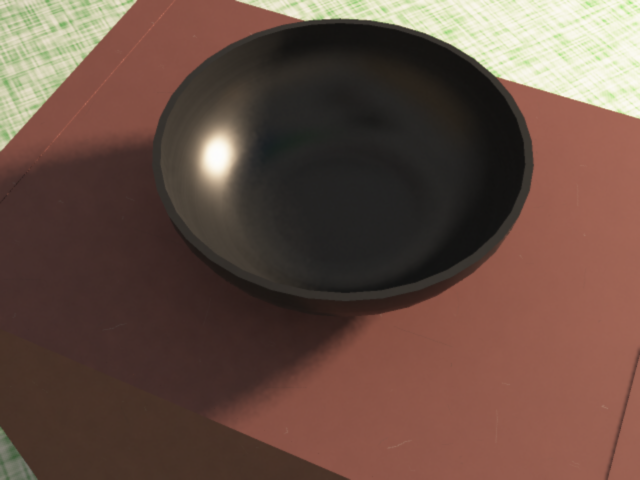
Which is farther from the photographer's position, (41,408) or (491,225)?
(41,408)

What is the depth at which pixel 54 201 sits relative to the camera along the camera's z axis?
0.35m

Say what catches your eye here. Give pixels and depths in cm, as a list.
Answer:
- bowl [342,165]: 35.9 cm

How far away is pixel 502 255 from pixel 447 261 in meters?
0.03

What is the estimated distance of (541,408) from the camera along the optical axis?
0.975 feet

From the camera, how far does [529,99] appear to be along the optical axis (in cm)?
38.8

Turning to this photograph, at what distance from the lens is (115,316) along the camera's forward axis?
0.32 metres

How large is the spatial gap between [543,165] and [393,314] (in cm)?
10.0

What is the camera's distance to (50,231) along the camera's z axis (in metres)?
0.34

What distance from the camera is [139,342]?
0.31m

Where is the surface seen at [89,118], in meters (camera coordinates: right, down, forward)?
(-0.102, -0.054, 0.381)

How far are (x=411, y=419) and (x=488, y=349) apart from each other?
0.132ft

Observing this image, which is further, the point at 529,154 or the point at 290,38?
the point at 290,38

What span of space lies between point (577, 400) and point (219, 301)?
0.13 m

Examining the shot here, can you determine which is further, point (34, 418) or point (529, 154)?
point (34, 418)

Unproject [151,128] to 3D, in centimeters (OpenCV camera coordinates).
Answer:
(-7.4, -4.9, 37.7)

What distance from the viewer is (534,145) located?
14.60 inches

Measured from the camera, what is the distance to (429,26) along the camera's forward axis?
1.08 metres
